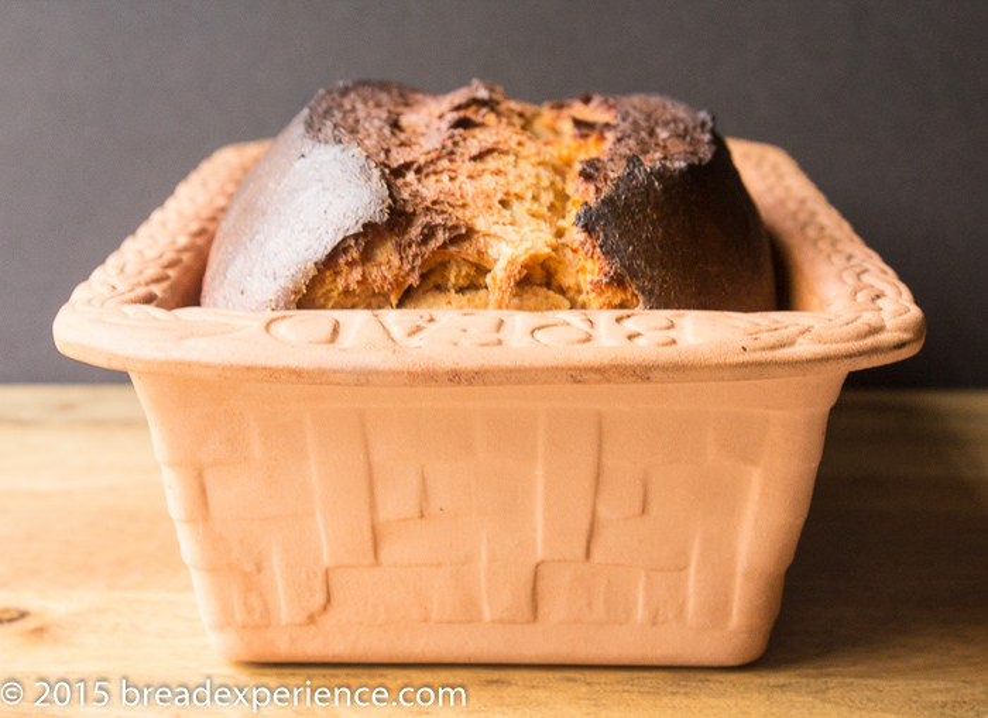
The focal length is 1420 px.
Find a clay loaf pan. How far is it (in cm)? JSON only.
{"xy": [491, 443], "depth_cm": 24.9}
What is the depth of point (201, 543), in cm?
26.2
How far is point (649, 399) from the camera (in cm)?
24.4
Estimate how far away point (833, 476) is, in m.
0.354
